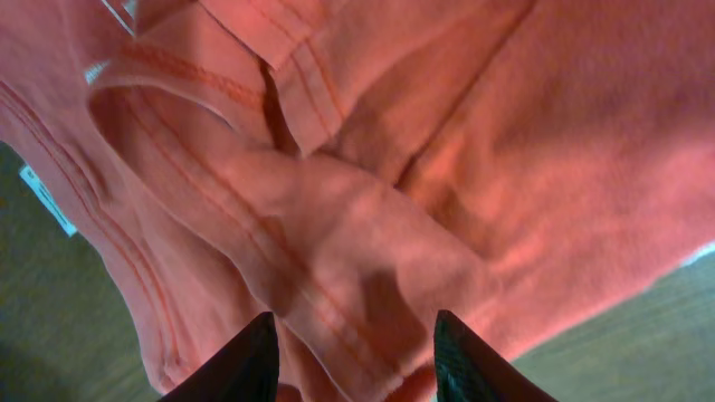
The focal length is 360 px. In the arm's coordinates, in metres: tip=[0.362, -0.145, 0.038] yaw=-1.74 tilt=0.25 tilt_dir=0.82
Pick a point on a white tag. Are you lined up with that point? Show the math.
White tag: pixel (28, 174)
Spot straight below the gripper: (375, 272)
Error right in the image ≈ -0.152 m
Error up in the image ≈ 0.023 m
Image right, in the arm's axes = (cos(yaw), sin(yaw)) = (cos(-1.74), sin(-1.74)) = (-0.168, -0.986)
Image up, in the arm's axes = (-sin(yaw), cos(yaw)) = (0.986, -0.168)
Move = error right * image right + error up * image up = -0.152 * (-0.168, -0.986) + 0.023 * (0.986, -0.168) = (0.048, 0.146) m
New position = tip + move = (0.362, -0.145) + (0.048, 0.146) = (0.410, 0.001) m
Distance to move = sqrt(0.048^2 + 0.146^2) = 0.154 m
Lined up (within 0.02 m)? 0.154 >= 0.02, so no
